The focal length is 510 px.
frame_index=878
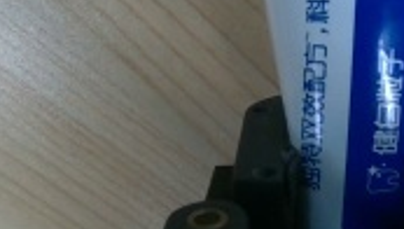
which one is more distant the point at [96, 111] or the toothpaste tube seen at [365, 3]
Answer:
the point at [96, 111]
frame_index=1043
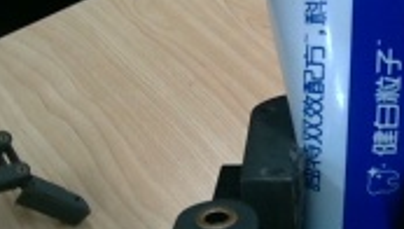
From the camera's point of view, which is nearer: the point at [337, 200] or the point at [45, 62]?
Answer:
the point at [337, 200]
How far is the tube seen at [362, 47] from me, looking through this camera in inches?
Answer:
2.7 inches
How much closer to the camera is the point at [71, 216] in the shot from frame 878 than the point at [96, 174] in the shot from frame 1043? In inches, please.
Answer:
9.3 inches
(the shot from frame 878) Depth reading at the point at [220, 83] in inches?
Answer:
4.6 inches
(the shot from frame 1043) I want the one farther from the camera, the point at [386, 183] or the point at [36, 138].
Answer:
the point at [36, 138]
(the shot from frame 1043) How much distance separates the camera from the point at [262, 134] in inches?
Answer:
3.4 inches
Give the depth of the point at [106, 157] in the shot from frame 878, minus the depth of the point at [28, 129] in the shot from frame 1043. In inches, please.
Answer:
-11.3 inches
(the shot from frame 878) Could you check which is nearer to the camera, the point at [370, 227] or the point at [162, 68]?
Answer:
the point at [370, 227]
